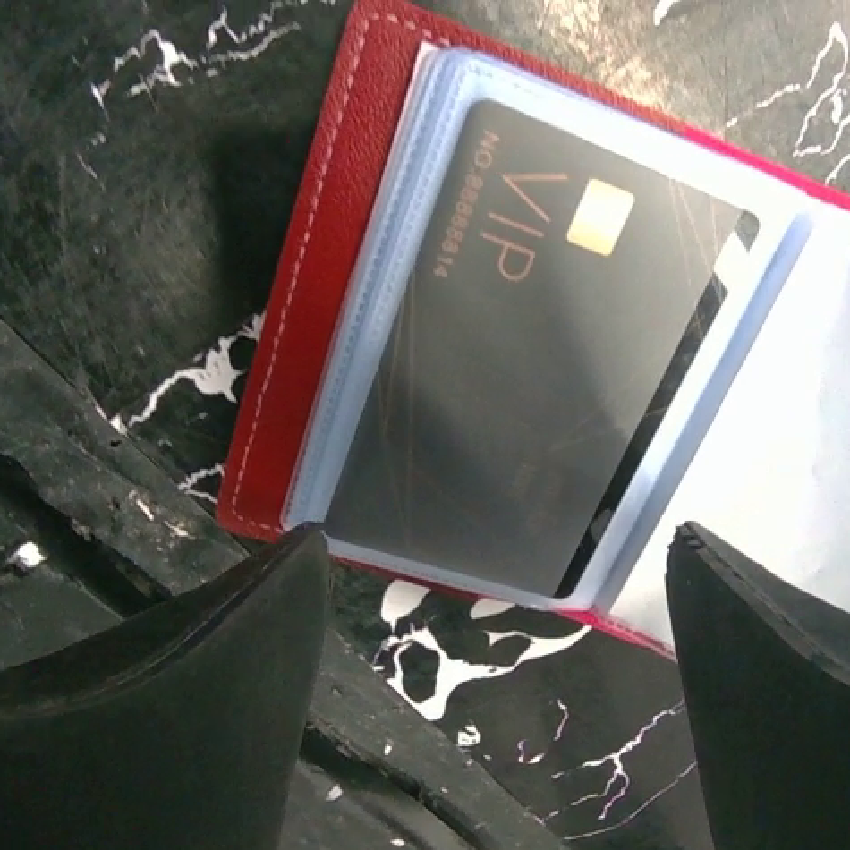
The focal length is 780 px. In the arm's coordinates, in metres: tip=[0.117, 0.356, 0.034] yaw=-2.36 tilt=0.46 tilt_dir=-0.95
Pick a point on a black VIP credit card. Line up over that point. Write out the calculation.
Black VIP credit card: at (564, 294)
Going straight down, the gripper lands at: (494, 522)
Gap right in the picture ≈ 0.013 m
Gap up in the picture ≈ 0.046 m
Picture right, in the arm's axes = (cos(yaw), sin(yaw)) = (cos(-2.36), sin(-2.36)) = (-0.710, -0.704)
Picture up, in the arm's axes = (-sin(yaw), cos(yaw)) = (0.704, -0.710)
Move = gap right · picture right + gap up · picture up = 0.013 · (-0.710, -0.704) + 0.046 · (0.704, -0.710) = (0.023, -0.042) m
Goal = tip + move = (0.117, 0.356) + (0.023, -0.042) = (0.140, 0.314) m
Distance to move = √(0.023² + (-0.042)²) = 0.048 m
Lined up before the move (within 0.02 m)? 0.048 ≥ 0.02, so no
